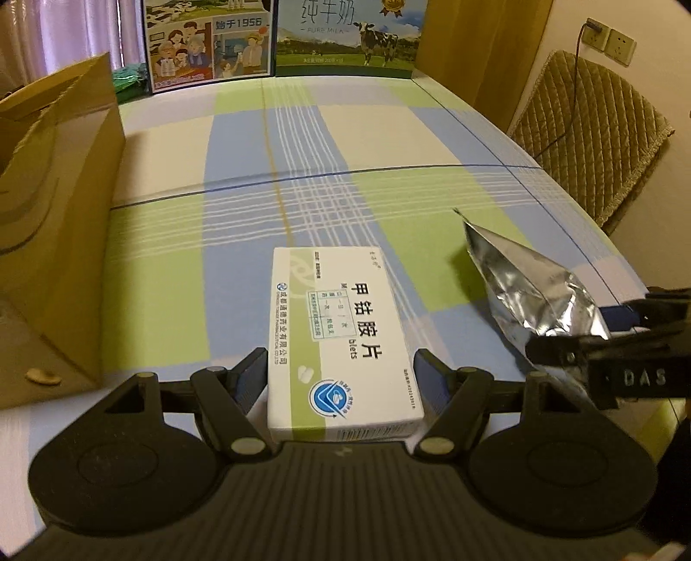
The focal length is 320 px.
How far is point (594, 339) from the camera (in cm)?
12.5
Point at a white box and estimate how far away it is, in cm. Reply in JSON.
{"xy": [341, 378], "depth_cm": 13.0}
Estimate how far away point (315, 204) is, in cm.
27.7
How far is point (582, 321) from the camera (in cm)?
15.0
